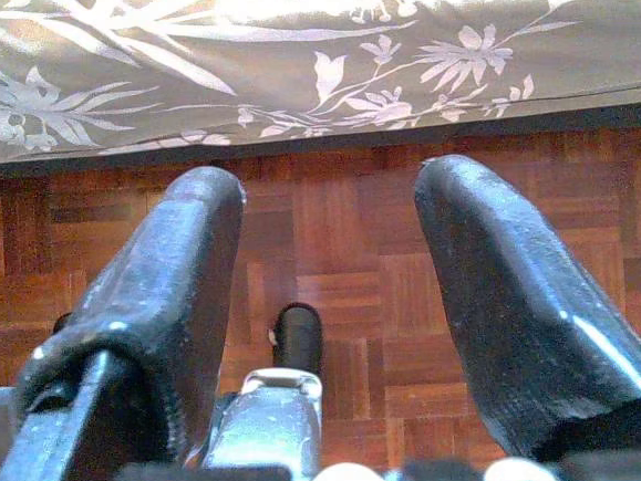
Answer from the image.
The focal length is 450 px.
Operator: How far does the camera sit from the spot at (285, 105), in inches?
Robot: 16.4
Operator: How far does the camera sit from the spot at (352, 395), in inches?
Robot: 28.0
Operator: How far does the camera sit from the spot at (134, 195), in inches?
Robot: 27.8
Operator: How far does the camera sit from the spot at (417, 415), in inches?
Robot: 27.9
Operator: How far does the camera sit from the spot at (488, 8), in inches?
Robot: 12.6
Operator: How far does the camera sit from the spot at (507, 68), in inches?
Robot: 15.6
